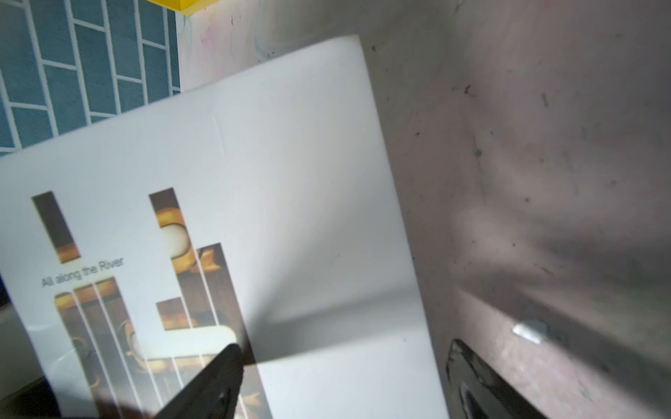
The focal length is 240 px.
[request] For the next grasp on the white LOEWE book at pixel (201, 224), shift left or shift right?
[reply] left
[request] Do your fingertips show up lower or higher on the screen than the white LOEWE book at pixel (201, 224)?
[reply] lower
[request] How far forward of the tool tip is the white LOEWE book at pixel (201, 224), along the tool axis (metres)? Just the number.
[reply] 0.018
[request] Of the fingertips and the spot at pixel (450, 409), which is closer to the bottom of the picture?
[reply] the spot at pixel (450, 409)
